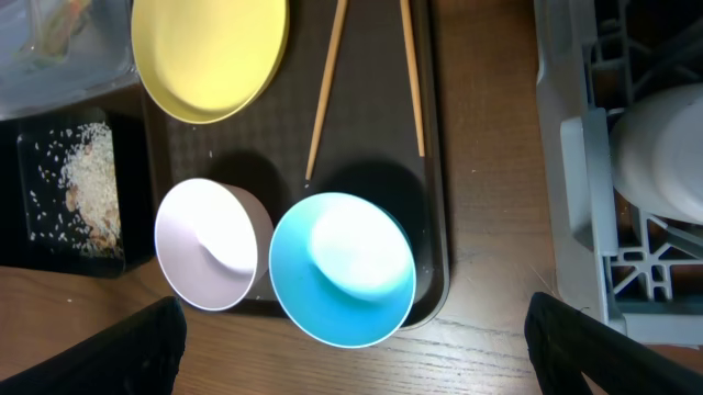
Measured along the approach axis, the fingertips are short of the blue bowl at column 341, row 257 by 18.9 centimeters.
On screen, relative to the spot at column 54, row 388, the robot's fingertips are higher.
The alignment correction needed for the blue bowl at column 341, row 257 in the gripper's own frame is 0.8 centimeters to the left and 10.7 centimeters down.
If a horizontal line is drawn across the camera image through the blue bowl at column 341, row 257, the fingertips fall below it.
